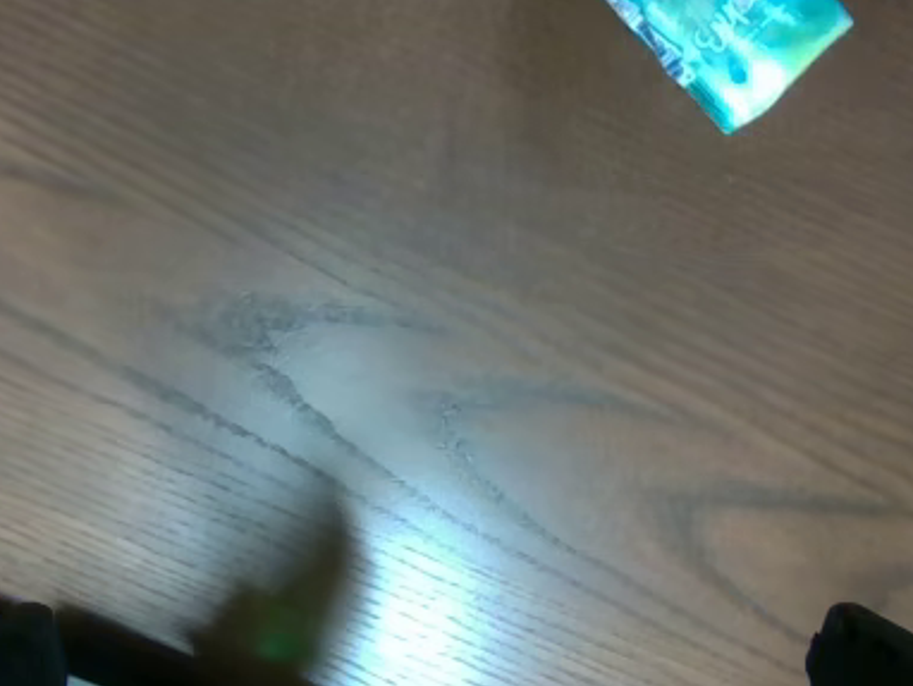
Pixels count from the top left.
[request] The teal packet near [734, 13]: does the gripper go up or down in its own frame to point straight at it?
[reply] Up.
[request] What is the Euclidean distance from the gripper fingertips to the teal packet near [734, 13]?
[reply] 25.9 cm.
